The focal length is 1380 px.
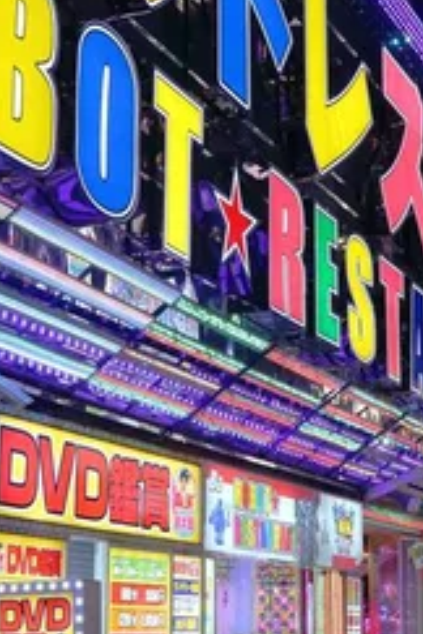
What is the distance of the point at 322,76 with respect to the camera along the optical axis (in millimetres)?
17554

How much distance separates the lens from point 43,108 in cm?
1021

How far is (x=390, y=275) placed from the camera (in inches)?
774

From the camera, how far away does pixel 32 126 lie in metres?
10.0

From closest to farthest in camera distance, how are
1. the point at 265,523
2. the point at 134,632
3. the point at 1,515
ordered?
1. the point at 1,515
2. the point at 134,632
3. the point at 265,523

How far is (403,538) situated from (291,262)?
1004cm

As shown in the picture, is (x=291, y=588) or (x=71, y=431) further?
(x=291, y=588)

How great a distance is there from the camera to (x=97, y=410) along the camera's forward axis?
13.1m

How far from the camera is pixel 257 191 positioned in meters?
15.8

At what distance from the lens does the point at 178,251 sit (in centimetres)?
1243

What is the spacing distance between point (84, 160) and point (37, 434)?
2617 millimetres

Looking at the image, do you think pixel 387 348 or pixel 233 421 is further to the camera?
pixel 387 348

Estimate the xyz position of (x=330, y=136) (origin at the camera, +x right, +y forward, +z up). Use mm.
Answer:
(1499, 17402, 2278)

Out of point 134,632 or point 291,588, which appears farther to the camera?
point 291,588

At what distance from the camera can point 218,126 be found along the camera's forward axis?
51.4 ft

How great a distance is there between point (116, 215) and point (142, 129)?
91.1 inches

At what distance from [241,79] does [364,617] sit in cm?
1099

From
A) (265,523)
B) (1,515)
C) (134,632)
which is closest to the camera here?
(1,515)

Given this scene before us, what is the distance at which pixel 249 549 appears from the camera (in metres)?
16.4

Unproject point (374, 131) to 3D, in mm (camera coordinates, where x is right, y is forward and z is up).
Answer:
(2504, 21175, 2849)

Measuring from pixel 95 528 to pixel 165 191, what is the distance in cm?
321

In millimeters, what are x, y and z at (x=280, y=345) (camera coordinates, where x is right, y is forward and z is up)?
(776, 15521, -321)

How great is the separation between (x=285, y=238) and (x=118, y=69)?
4331 millimetres
